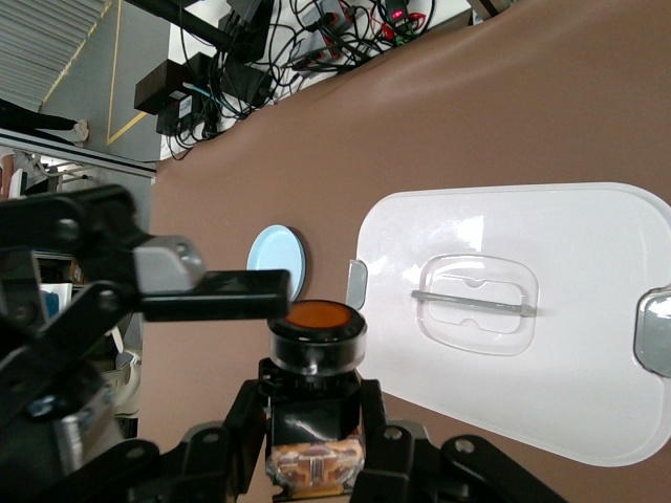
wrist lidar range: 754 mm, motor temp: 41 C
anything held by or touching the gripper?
There's a black cylinder with an orange top and a clear lower part right at the gripper, but I can't tell if it's being held or is part of the hardware.
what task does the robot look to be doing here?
It isn't clear from this one frame, but it may involve the items on the brown surface.
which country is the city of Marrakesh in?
Marrakesh is in Morocco.
From the camera's viewpoint, is the spot at (235,285) closer in than the spot at (351,175)? Write 1 for yes and 0 for no.
1
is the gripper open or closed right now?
I can't tell for sure, since the fingertips aren't clearly visible in this view.
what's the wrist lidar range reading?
The wrist lidar range reads 754 mm.
